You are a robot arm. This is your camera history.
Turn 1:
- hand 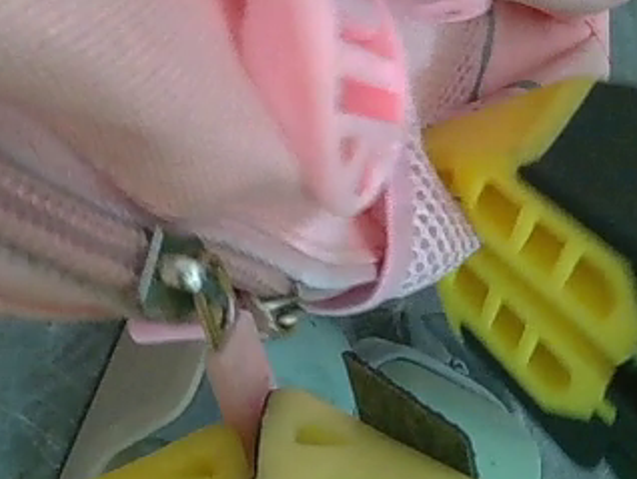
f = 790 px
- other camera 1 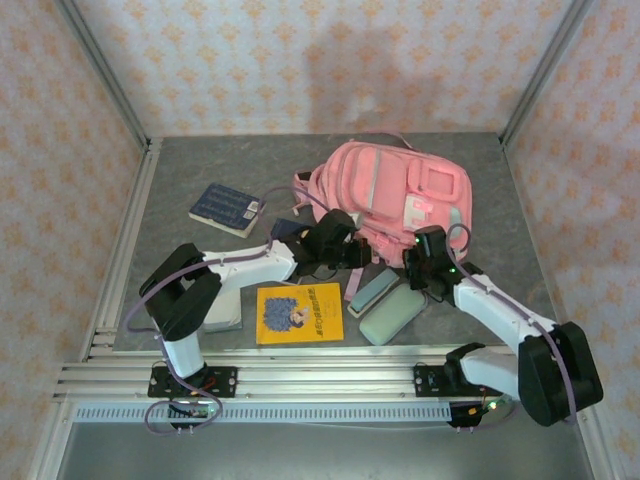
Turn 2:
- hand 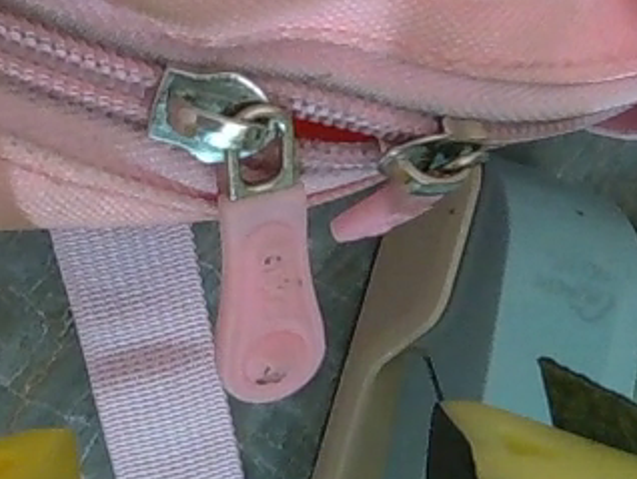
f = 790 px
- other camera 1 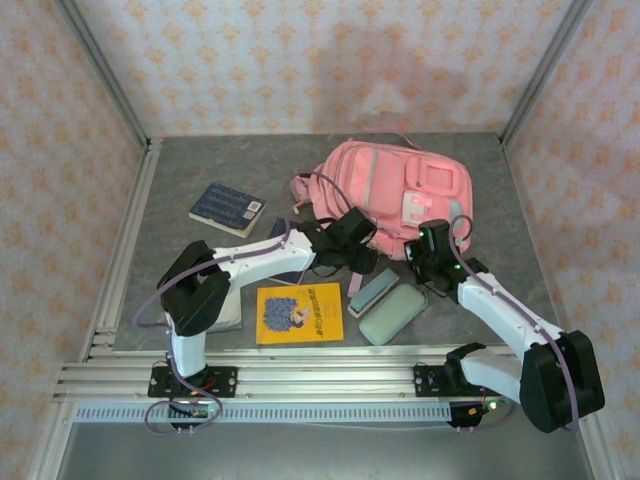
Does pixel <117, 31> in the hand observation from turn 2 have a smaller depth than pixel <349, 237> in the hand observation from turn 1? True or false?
true
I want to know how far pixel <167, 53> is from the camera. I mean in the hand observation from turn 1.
82 millimeters
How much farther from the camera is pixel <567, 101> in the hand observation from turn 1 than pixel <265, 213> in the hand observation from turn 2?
71 millimeters
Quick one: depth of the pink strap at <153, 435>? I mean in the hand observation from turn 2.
177 millimeters
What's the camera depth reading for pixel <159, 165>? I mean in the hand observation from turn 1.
87 millimeters
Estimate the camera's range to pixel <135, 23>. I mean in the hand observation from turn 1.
79 millimeters
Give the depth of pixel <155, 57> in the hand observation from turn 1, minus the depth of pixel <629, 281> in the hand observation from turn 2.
-80 millimeters
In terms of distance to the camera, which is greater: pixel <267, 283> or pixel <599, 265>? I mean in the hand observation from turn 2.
pixel <599, 265>
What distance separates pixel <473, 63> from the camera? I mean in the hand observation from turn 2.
87 millimeters
